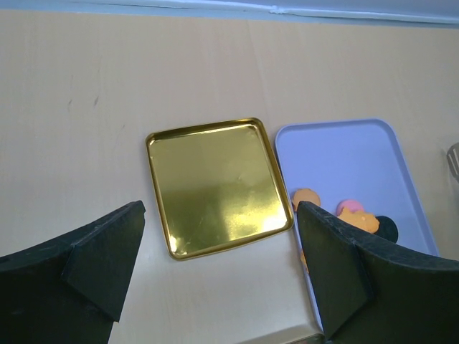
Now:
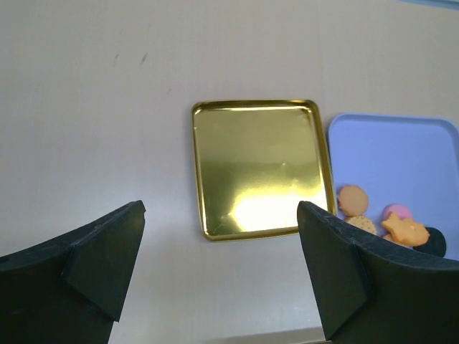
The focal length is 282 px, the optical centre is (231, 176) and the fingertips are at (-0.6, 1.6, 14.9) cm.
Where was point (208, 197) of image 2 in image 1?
[171, 218]
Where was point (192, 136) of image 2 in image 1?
[149, 165]
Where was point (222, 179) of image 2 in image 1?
[183, 200]
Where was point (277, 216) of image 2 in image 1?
[240, 226]
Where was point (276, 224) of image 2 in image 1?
[240, 235]
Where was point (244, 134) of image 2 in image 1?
[199, 156]
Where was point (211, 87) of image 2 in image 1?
[162, 119]
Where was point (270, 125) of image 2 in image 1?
[222, 145]
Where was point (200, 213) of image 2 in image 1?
[166, 235]
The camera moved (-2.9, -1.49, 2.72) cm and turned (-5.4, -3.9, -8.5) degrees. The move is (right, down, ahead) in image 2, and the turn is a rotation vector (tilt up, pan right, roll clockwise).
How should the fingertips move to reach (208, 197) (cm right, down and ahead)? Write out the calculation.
In image 1: (171, 218)
Lens distortion: small
With the camera's turn undone = (171, 218) rotated by (5.4, 3.9, 8.5) degrees = (188, 183)
Shift in x = 188 - 208 = -20 px
Pixels from centre = 188 - 231 = -43 px
Depth = (focal length × move right - pixels from centre × move ahead) / shift = (282 × (-2.9) - (-43) × 2.72) / (-20) = (-817.8 - (-116.96)) / (-20) = -700.84 / (-20) = 35.0 cm
Right of the camera = (x - centre x) × depth / focal length = (208 - 231) × 35.0 / 282 = -2.9 cm
Down from the camera = (y - centre y) × depth / focal length = (197 - 176) × 35.0 / 282 = 2.6 cm
Offset = (right, down, depth) - fingertips = (-2.9, 2.6, 35.0) - (-0.6, 1.6, 14.9) = (-2.3, 1.0, 20.1) cm
Would closing now pinch that exact spot? no
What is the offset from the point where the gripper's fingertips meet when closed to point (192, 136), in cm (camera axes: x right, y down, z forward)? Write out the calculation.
In image 1: (149, 165)
Lens distortion: small
With the camera's turn undone = (149, 165) rotated by (5.4, 3.9, 8.5) degrees = (173, 128)
Shift in x = 173 - 192 = -19 px
Pixels from centre = 173 - 231 = -58 px
Depth = (focal length × move right - pixels from centre × move ahead) / shift = (282 × (-2.9) - (-58) × 2.72) / (-19) = (-817.8 - (-157.76)) / (-19) = -660.04 / (-19) = 34.7 cm
Right of the camera = (x - centre x) × depth / focal length = (192 - 231) × 34.7 / 282 = -4.8 cm
Down from the camera = (y - centre y) × depth / focal length = (136 - 176) × 34.7 / 282 = -4.9 cm
Offset = (right, down, depth) - fingertips = (-4.8, -4.9, 34.7) - (-0.6, 1.6, 14.9) = (-4.2, -6.5, 19.8) cm
Would closing now pinch that exact spot? no
